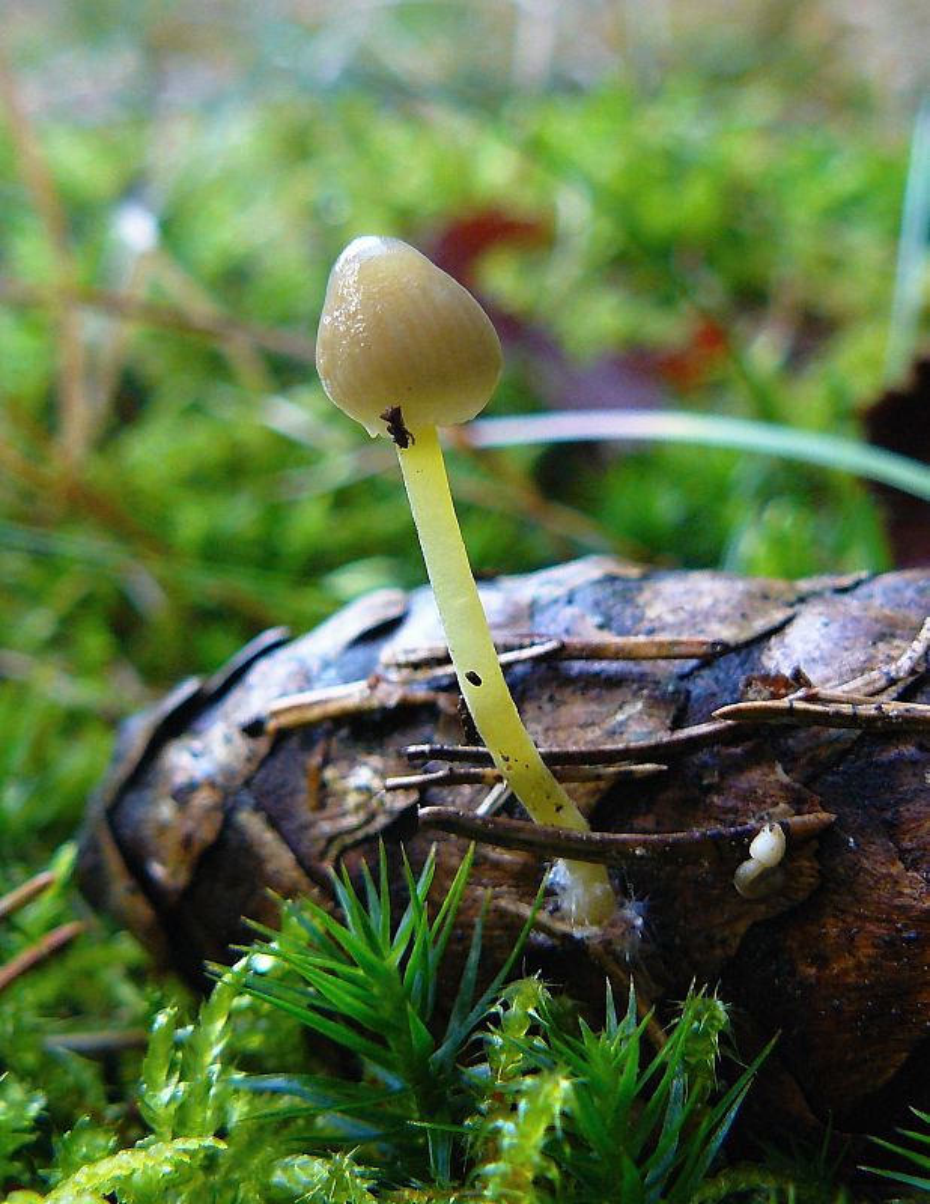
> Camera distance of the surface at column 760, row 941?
8.5 cm or so.
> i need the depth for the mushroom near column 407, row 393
The camera is 8.5 cm from the mushroom near column 407, row 393.
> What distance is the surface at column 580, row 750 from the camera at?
8.8 cm, roughly.
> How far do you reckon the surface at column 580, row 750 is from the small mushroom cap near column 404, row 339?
Approximately 2.4 cm.
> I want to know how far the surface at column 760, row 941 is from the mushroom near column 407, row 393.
3.4 cm or so.
